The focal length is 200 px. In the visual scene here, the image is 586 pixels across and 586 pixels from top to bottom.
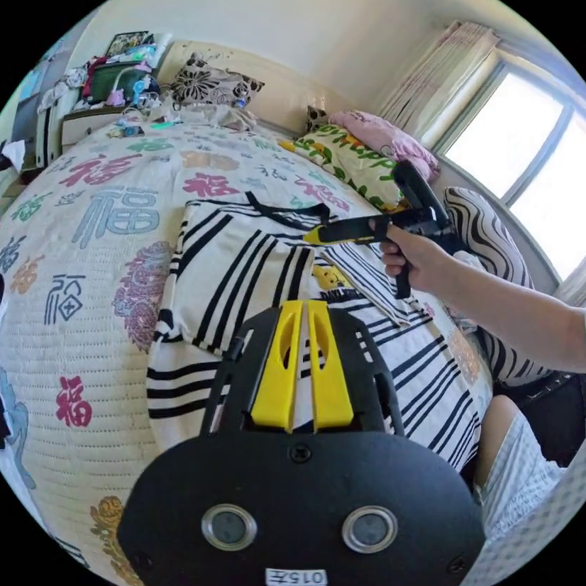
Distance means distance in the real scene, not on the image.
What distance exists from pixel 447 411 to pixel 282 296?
1.143 ft

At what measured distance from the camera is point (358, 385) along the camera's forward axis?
0.07m

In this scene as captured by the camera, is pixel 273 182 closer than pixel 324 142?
Yes

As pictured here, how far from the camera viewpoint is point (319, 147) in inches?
40.56

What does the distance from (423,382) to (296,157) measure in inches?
42.56

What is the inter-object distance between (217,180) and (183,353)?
415 millimetres

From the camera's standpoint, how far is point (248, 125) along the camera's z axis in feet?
3.10

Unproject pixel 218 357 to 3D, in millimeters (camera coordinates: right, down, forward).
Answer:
(-72, 62, 179)

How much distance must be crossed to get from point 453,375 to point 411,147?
49.42 inches

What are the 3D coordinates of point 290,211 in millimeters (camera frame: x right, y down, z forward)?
(-7, -184, 430)

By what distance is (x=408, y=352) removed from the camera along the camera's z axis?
304mm

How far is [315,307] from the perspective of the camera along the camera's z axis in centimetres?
11.4

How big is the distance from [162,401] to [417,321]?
45.1cm

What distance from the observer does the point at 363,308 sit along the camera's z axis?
31.7 cm

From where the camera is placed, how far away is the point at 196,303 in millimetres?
203

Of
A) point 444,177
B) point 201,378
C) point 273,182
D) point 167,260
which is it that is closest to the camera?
point 201,378

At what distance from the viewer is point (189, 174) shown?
15.42 inches

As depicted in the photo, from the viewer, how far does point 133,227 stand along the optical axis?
0.776 feet

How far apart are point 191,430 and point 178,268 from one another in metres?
0.17

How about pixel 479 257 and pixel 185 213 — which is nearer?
pixel 185 213

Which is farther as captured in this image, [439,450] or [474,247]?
[474,247]

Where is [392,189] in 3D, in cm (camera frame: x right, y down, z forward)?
(49.0, -52.1, 84.5)

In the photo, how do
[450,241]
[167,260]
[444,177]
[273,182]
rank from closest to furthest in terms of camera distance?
[167,260] < [273,182] < [450,241] < [444,177]
